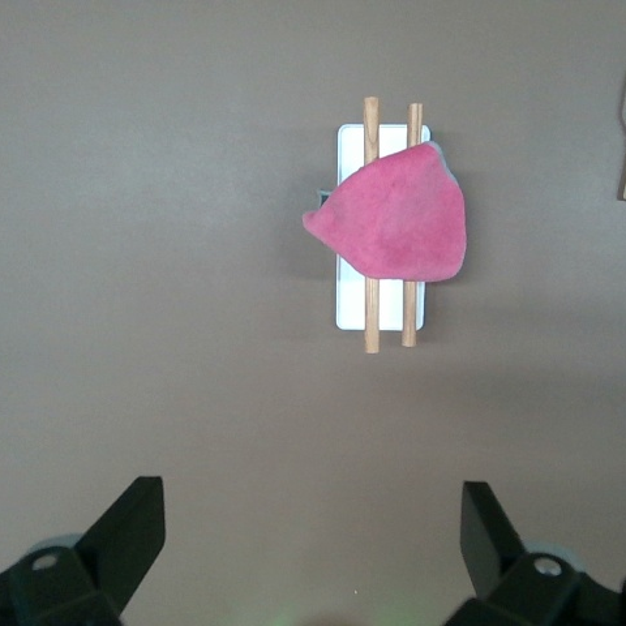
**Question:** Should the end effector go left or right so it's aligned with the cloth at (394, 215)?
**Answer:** right

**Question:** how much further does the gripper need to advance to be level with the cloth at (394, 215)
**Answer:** roughly 32.3 cm

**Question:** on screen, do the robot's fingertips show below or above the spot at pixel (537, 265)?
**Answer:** below

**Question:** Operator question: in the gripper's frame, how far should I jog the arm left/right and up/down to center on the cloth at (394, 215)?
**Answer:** right: 5.5 cm / up: 13.1 cm

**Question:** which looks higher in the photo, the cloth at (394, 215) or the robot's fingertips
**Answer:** the cloth at (394, 215)

